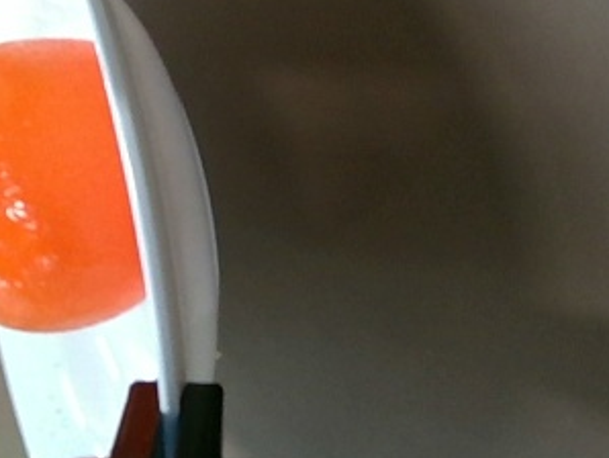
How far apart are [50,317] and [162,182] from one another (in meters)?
0.061

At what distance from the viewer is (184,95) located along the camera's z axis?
274 millimetres

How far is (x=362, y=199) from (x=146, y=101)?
0.094m

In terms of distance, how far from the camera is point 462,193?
21.5 centimetres

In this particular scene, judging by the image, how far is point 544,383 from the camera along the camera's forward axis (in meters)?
0.221

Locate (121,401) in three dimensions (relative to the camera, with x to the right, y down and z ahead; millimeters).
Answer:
(-61, 57, 264)

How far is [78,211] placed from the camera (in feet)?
0.585

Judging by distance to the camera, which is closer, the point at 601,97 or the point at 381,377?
the point at 601,97

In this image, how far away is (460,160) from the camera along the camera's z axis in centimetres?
21.1

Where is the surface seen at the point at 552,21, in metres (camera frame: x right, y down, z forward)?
(0.056, -0.047, 0.181)

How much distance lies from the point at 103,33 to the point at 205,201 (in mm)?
41

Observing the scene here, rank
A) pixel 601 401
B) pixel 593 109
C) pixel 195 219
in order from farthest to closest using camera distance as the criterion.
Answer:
pixel 601 401, pixel 593 109, pixel 195 219

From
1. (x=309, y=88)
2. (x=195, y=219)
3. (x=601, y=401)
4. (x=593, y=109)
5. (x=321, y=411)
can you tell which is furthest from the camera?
(x=321, y=411)

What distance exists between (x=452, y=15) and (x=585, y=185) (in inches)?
2.03

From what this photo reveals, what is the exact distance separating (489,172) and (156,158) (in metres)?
0.092

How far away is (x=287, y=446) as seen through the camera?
0.306 m

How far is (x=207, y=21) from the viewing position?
0.253 metres

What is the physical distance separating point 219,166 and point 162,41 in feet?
0.159

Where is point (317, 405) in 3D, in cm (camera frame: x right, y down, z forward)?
(0.4, 6.1, 28.6)

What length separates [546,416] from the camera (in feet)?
0.738

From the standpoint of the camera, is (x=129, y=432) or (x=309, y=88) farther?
(x=309, y=88)

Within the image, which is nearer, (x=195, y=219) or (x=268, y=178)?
(x=195, y=219)

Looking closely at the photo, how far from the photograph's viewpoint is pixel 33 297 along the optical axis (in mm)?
187
